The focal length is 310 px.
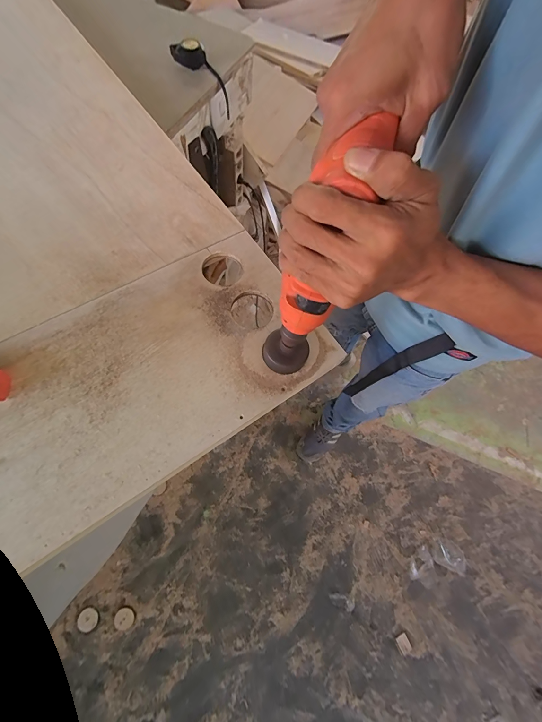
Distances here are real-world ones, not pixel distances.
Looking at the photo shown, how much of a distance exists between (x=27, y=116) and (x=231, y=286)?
53.5 centimetres

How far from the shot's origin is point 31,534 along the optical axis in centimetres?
32.9

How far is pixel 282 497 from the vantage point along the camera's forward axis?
110.2cm

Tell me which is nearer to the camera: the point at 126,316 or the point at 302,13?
the point at 126,316

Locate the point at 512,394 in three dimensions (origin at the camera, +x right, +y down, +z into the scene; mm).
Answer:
(1026, 143, 1318)

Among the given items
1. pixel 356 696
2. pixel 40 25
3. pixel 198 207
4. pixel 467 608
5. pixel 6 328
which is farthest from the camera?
pixel 467 608

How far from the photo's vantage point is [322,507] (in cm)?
109.6

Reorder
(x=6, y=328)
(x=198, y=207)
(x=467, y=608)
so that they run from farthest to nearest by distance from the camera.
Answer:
(x=467, y=608) > (x=198, y=207) > (x=6, y=328)

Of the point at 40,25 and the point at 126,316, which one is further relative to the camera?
the point at 40,25

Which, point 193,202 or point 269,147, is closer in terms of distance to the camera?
point 193,202

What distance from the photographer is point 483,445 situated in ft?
4.02

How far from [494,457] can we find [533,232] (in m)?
1.28

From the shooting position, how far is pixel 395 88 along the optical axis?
20.5cm

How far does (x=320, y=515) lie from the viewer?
1084 mm

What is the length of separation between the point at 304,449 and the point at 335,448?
0.489 feet

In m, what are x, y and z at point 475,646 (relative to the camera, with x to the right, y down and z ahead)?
(0.639, 0.893, 0.970)

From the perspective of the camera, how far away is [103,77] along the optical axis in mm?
624

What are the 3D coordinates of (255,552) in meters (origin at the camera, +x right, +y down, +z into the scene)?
(-0.052, 0.625, 1.015)

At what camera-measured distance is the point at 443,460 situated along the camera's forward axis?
1.19 meters

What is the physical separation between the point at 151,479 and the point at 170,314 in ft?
0.72

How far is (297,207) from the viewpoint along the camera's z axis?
20.9cm

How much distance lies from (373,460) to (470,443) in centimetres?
40.3

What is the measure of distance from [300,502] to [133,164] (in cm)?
107.1
